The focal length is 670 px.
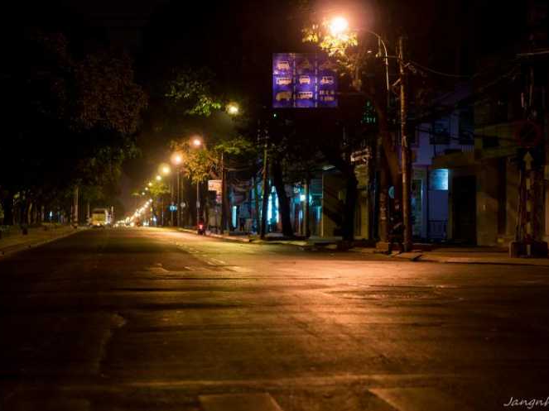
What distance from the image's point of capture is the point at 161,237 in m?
48.0

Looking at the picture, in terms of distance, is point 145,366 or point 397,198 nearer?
point 145,366

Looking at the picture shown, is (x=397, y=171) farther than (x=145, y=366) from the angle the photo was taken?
Yes

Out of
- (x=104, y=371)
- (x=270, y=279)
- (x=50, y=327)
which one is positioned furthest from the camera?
(x=270, y=279)

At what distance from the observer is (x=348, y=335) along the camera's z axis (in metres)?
8.39

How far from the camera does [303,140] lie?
34.2m

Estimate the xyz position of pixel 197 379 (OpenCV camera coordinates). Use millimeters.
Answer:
(-730, 1647, 6304)

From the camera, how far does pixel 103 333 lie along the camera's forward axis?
8.55 meters

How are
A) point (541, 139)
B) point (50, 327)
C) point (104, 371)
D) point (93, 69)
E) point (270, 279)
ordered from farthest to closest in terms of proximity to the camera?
point (93, 69)
point (541, 139)
point (270, 279)
point (50, 327)
point (104, 371)

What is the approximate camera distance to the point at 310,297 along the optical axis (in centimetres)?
1201

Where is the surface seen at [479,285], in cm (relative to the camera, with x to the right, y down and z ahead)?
(428, 168, 1404)

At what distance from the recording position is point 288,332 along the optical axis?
859 centimetres

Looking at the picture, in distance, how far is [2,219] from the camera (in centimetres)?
7523

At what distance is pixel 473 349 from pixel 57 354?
469cm

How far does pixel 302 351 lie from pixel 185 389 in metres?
1.86

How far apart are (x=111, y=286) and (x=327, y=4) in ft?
53.8

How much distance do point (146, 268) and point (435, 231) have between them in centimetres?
2691

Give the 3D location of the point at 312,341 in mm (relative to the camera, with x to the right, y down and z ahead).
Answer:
(458, 1633, 8026)

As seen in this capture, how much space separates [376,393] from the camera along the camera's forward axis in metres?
5.85

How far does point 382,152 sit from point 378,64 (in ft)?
13.1

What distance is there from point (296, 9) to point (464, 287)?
1711cm

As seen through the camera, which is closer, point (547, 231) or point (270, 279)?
point (270, 279)

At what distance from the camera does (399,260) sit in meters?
23.6
